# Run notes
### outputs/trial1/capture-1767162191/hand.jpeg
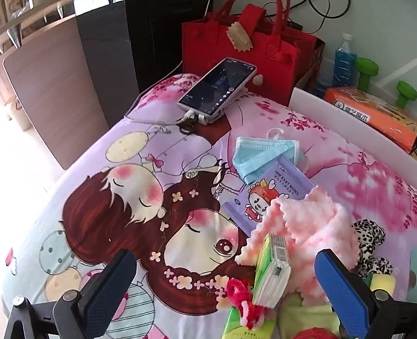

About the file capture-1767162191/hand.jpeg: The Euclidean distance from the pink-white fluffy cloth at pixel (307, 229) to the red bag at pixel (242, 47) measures 15.5 inches.
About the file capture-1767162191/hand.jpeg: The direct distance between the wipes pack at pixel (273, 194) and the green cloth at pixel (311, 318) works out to 5.8 inches.
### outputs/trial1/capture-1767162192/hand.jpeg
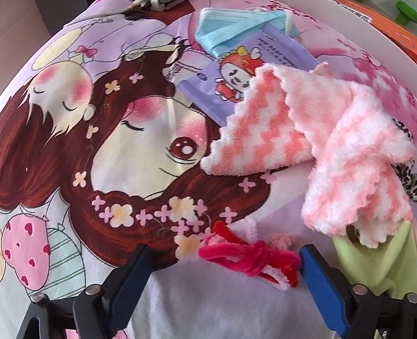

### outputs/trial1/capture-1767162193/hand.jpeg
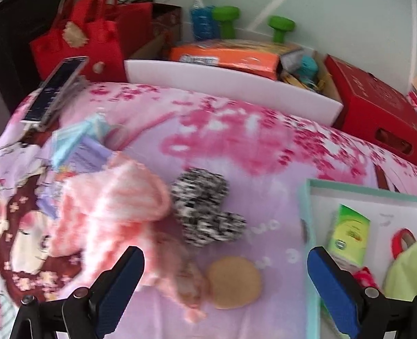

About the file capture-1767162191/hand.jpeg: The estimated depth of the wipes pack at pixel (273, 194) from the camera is 9.5 inches.
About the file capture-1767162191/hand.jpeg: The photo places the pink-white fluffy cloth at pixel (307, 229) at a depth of 8.0 inches.
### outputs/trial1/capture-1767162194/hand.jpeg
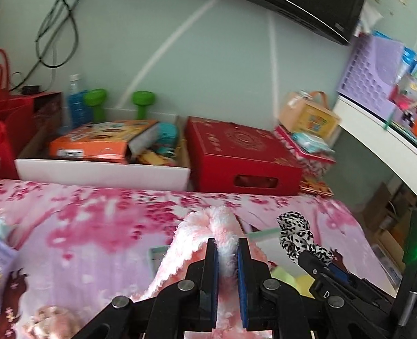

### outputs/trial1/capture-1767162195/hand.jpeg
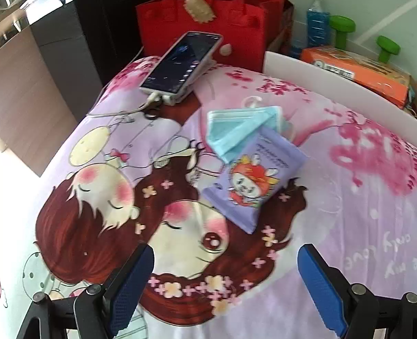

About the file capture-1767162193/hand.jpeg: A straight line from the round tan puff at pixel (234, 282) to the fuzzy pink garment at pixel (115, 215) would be 4.5 inches long.
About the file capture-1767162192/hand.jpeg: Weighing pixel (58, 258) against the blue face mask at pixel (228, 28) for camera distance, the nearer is pixel (58, 258).
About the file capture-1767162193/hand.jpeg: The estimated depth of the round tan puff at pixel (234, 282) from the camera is 6.4 inches.
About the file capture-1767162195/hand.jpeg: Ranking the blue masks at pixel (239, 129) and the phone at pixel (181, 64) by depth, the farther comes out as the phone.
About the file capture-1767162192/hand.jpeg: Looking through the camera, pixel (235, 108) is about 5.3 inches away.
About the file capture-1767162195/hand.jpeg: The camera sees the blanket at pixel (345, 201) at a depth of 8.3 inches.
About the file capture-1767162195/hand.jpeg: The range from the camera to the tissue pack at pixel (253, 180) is 8.1 inches.
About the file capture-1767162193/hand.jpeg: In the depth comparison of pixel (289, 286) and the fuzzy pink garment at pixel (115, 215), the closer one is the fuzzy pink garment at pixel (115, 215).
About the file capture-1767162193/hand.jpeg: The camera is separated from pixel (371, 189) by 8.7 inches.
